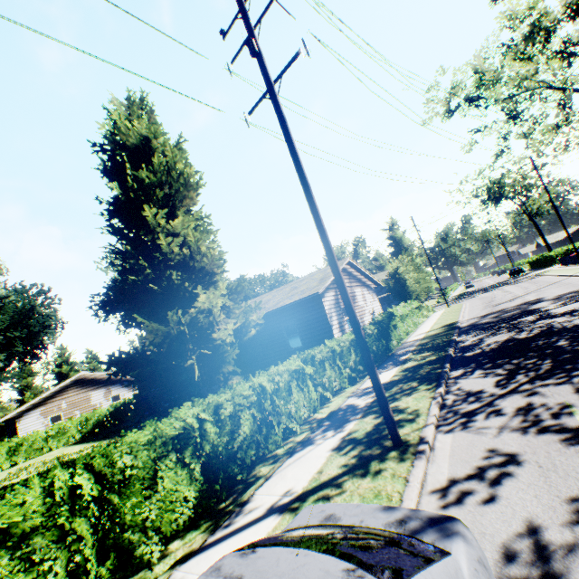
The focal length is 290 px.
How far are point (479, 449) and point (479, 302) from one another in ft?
96.4

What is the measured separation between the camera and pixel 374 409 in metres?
8.45

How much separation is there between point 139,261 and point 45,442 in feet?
64.5

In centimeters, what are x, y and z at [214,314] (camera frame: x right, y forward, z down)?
(-400, 1552, 133)

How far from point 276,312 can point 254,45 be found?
1286 cm

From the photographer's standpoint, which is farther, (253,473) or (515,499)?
(253,473)

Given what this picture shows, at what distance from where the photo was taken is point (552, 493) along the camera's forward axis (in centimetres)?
368

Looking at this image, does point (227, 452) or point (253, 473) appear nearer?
point (227, 452)

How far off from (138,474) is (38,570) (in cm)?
148

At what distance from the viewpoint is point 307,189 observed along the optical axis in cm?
670

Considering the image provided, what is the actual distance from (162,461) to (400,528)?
4.59 m

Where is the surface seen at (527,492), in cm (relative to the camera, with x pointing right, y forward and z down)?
(314, 382, 268)

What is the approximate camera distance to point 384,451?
584 cm

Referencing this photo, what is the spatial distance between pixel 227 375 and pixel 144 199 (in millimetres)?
10347

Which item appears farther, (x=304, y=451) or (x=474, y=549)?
(x=304, y=451)

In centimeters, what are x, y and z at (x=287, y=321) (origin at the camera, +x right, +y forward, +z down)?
(-13, 1725, 191)

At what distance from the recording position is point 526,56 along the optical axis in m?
20.7

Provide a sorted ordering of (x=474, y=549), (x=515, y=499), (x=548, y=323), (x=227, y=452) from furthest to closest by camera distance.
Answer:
(x=548, y=323), (x=227, y=452), (x=515, y=499), (x=474, y=549)

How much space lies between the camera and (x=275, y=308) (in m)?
16.2

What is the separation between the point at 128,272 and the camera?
16.2 metres

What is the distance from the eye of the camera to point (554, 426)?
504 cm

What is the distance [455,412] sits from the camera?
6.85 metres

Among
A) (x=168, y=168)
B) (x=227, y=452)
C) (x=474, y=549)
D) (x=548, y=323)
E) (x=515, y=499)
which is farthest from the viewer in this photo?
(x=168, y=168)
